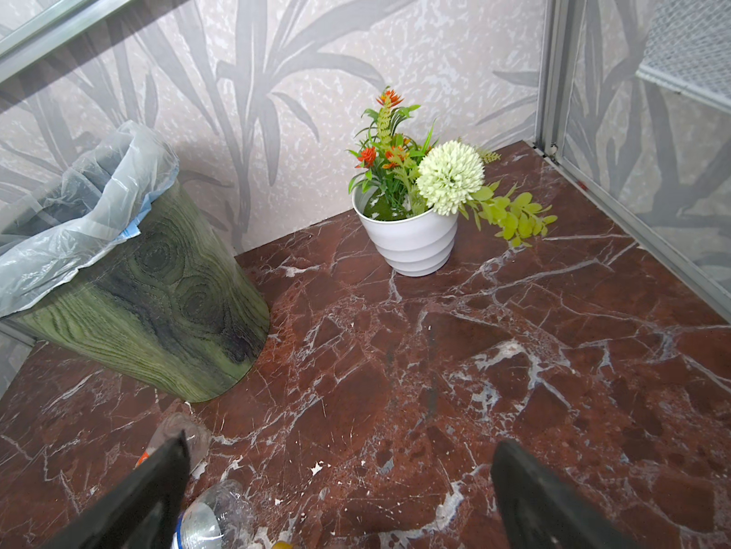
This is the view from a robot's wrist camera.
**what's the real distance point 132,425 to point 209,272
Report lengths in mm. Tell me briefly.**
282 mm or so.

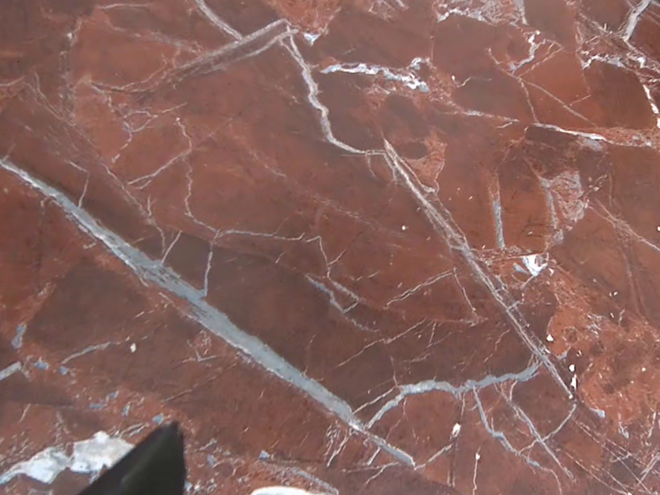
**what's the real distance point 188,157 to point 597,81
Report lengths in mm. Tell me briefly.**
223 mm or so.

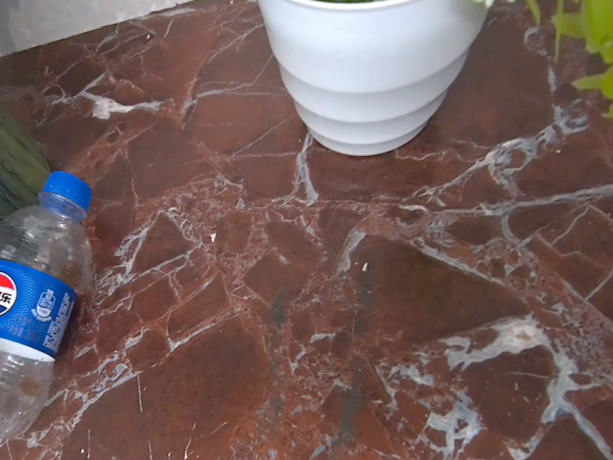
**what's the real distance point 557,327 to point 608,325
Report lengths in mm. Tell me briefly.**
23 mm or so.

